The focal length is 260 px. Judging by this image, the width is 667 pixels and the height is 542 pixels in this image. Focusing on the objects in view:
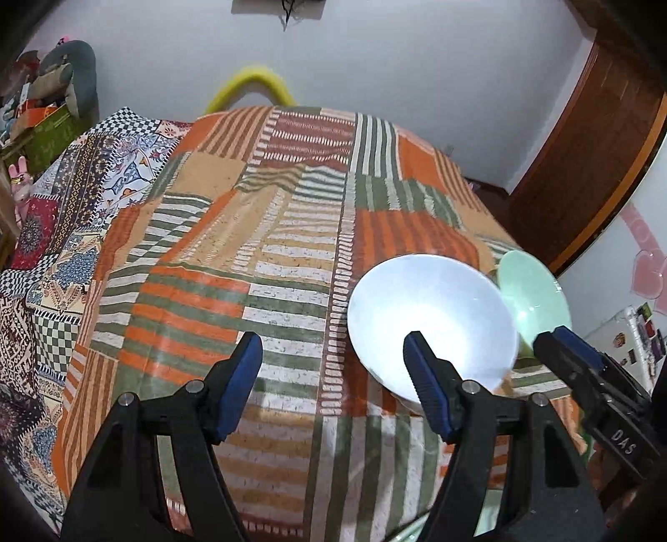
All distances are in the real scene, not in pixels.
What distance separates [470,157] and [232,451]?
6.643ft

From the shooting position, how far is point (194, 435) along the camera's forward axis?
51 millimetres

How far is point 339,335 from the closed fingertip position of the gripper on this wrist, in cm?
9.1

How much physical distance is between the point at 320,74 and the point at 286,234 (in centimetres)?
115.4

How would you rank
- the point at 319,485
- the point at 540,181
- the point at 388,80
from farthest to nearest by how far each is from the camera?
the point at 540,181 > the point at 388,80 > the point at 319,485

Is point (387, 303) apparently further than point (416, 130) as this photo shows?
No

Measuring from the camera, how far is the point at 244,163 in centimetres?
44.0

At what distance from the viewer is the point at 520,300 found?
273mm

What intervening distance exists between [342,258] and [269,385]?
0.463ft

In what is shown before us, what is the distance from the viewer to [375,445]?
0.515 feet

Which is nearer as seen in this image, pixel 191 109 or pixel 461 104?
pixel 191 109

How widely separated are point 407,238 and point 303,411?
0.216 meters

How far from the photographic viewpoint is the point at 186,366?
0.581ft

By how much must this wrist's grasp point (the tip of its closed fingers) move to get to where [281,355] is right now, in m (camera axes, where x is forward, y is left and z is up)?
(0.072, 0.044, -0.037)

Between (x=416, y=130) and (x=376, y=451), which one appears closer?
(x=376, y=451)

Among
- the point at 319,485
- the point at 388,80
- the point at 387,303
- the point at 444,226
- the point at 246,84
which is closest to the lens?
the point at 319,485

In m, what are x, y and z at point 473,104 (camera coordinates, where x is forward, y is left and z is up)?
(1.189, -0.875, 1.041)

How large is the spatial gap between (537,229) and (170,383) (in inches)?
87.12

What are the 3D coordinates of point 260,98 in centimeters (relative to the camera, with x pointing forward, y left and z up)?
(102.6, 36.7, 84.8)

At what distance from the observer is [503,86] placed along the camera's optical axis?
1.055 meters

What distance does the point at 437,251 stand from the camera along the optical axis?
277mm

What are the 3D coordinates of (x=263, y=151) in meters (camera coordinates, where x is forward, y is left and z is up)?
(0.462, 0.143, 0.236)

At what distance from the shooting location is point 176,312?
0.198m

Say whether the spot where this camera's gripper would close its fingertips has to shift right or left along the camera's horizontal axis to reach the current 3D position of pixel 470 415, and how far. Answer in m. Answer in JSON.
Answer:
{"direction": "right", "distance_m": 0.040}

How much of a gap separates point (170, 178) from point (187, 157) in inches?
2.31

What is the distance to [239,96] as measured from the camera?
988mm

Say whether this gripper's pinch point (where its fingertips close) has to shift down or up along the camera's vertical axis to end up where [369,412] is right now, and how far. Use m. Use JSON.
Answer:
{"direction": "down", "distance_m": 0.075}
